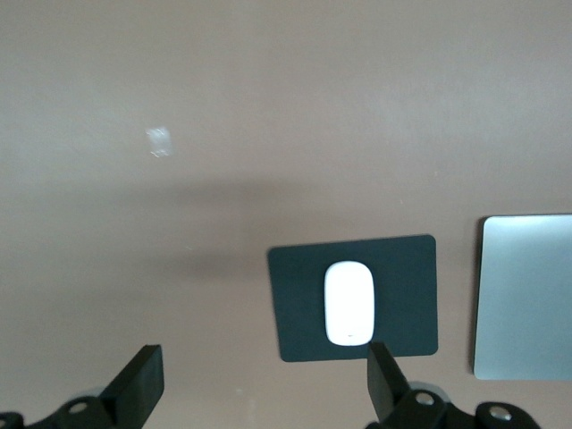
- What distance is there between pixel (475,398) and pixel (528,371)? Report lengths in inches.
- around 3.0 in
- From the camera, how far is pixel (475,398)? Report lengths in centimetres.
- around 45.7 cm
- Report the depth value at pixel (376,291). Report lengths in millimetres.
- around 438 mm
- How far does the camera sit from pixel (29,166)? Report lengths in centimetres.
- around 43.7 cm
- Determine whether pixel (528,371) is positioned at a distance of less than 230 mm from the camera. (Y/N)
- N
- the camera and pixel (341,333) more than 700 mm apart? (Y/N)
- N
